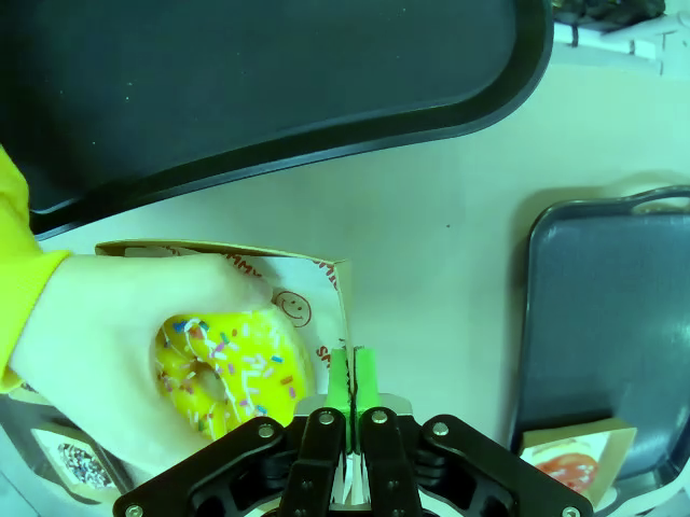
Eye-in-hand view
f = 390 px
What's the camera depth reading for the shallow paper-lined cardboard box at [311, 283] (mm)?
By my estimate, the shallow paper-lined cardboard box at [311, 283] is 151 millimetres from the camera.
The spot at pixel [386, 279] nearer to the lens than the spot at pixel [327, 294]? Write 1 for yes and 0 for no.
0
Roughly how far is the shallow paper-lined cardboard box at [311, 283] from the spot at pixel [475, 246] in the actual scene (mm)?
distance from the shallow paper-lined cardboard box at [311, 283] to the spot at pixel [475, 246] is roughly 179 millimetres
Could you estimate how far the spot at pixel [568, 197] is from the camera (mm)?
The range from the camera to the spot at pixel [568, 197] is 267 millimetres.
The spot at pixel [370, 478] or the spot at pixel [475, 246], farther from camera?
Measured from the camera, the farther of the spot at pixel [370, 478] and the spot at pixel [475, 246] is the spot at pixel [475, 246].
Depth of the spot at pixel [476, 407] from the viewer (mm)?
The spot at pixel [476, 407] sits 340 millimetres from the camera.
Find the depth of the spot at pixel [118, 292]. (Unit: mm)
The distance from the camera to the spot at pixel [118, 292] is 130 millimetres.
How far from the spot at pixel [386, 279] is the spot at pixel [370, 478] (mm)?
Measured point to point, the spot at pixel [370, 478] and the spot at pixel [386, 279] are 232 millimetres apart.
